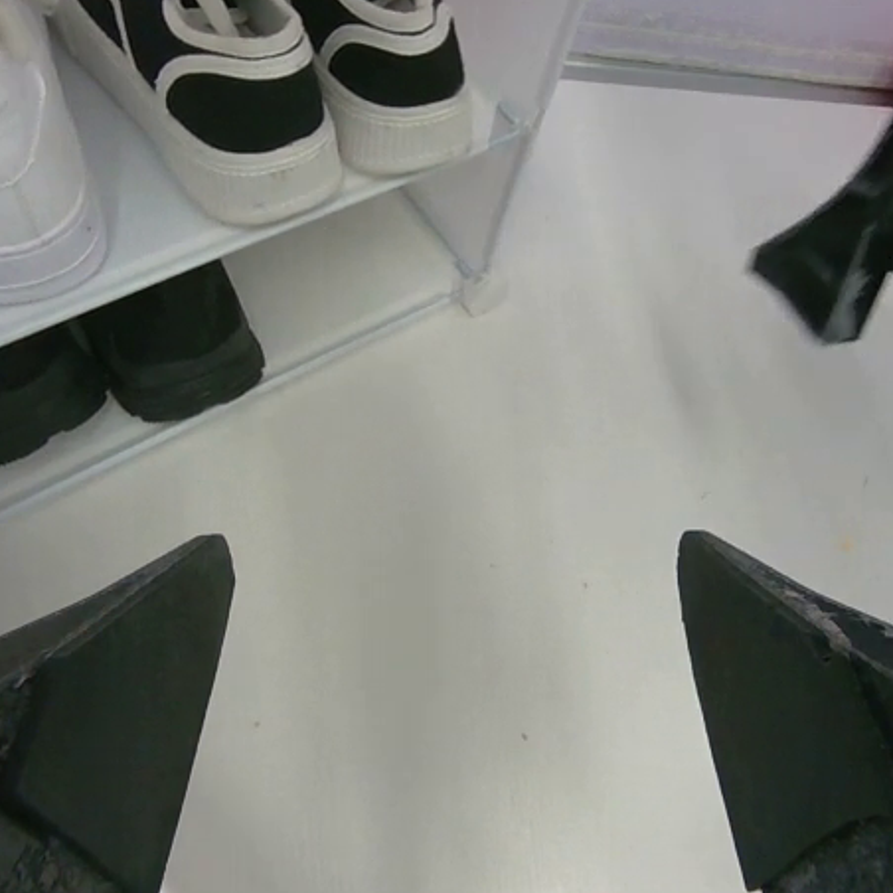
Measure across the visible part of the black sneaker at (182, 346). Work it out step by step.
Real size ≈ 8.3 cm
Endpoints: (111, 379), (246, 318)
Apparent size = √((246 − 111)² + (379 − 318)²) = 148 px
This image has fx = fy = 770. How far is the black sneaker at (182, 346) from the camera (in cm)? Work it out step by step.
Depth = focal length × real size ÷ apparent size = 770 × 8.3 ÷ 148 = 43.2 cm
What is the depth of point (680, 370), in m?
0.578
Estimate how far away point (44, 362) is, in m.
0.396
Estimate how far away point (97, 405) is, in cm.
44.2
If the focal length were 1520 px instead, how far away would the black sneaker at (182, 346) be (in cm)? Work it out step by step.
Depth = focal length × real size ÷ apparent size = 1520 × 8.3 ÷ 148 = 85.2 cm
